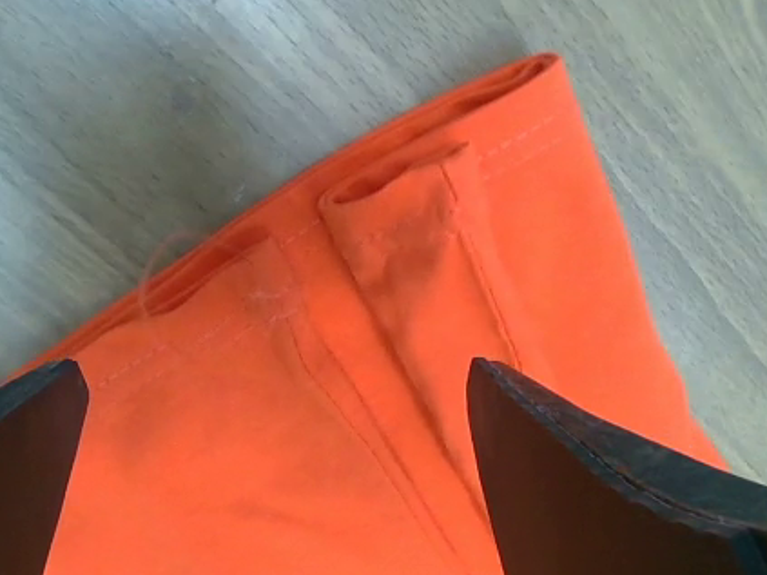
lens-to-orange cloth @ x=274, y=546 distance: 0.215 m.
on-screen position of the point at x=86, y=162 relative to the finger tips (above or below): Above.
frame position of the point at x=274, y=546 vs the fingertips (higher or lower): Lower.
